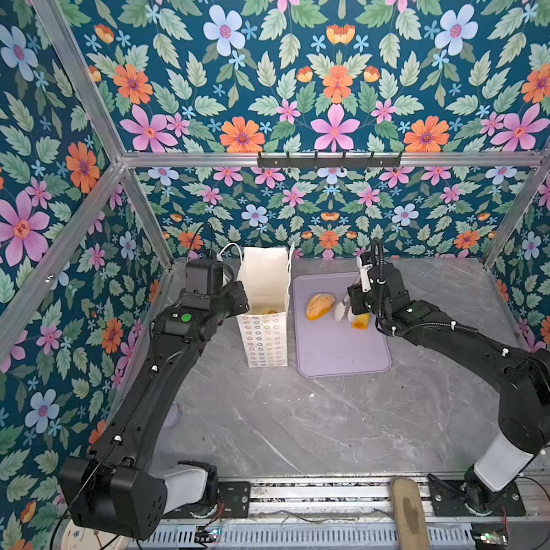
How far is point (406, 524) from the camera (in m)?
0.695
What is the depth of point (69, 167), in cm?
78.4
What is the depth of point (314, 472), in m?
0.805
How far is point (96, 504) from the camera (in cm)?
41.9
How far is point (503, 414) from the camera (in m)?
0.499
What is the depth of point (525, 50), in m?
0.756
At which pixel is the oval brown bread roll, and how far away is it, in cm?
(318, 305), 104.1 cm
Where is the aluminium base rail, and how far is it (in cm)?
(322, 514), 74.3 cm
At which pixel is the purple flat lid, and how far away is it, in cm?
(174, 416), 86.0 cm
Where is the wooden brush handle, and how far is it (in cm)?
(411, 527), 69.1 cm
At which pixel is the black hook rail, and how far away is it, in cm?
(288, 162), 93.7 cm
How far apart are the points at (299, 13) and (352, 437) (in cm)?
96.8
